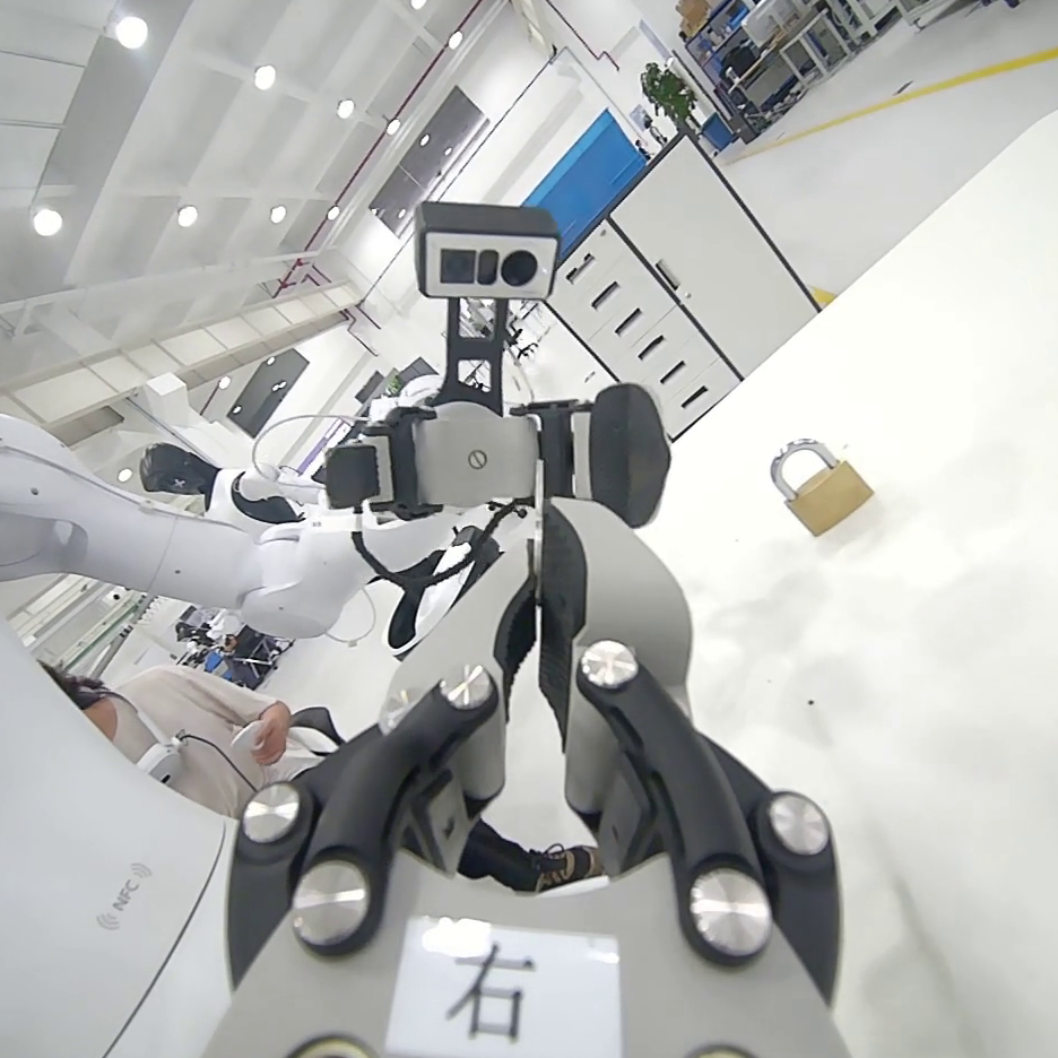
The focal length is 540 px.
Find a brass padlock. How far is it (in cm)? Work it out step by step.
Location: (837, 492)
Edges: (788, 506), (840, 461)
Apparent size = √((840 - 788)² + (506 - 461)²) = 69 px
Real size ≈ 3.9 cm
Depth = focal length · real size / apparent size = 540 · 3.9 / 69 = 30.5 cm
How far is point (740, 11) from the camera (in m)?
4.389
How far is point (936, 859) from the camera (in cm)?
18.5
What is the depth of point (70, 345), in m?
4.085
